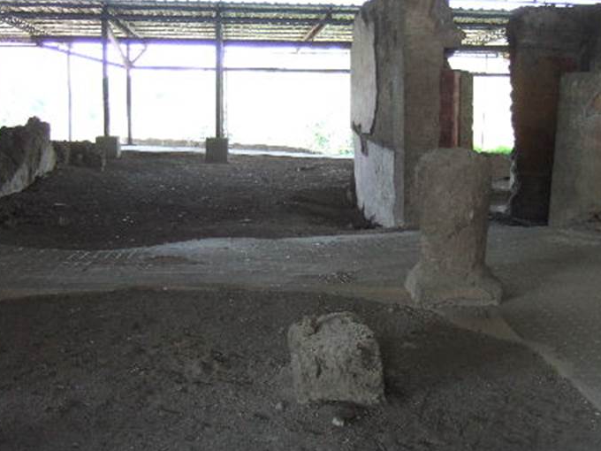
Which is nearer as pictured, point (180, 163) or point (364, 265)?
point (364, 265)

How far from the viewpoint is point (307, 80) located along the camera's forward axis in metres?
36.0

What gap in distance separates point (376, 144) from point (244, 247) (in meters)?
3.67

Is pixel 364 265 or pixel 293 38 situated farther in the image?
pixel 293 38

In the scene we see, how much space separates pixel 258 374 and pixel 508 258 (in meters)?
2.89

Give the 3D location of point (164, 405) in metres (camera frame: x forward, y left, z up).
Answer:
(3.91, 0.69, -0.92)

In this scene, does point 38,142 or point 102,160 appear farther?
point 102,160

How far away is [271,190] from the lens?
13613 mm

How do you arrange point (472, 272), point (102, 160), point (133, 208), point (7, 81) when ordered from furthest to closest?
point (7, 81) → point (102, 160) → point (133, 208) → point (472, 272)

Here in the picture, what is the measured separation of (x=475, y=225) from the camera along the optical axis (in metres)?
5.19

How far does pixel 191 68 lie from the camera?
23866mm

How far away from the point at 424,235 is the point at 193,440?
2.38 metres

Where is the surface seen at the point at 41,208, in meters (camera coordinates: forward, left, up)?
(10.89, 3.61, 0.23)

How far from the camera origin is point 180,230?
377 inches

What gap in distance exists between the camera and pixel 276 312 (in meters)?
5.04

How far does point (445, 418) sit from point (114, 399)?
1705 millimetres

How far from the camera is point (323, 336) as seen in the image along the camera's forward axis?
3.98 meters

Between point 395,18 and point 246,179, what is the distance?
273 inches

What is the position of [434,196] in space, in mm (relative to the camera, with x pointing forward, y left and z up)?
(5158, -907, 194)

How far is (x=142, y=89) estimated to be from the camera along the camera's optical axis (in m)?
39.5

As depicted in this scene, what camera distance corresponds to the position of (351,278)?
5741mm

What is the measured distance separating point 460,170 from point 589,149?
301 cm

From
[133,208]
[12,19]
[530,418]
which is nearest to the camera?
[530,418]
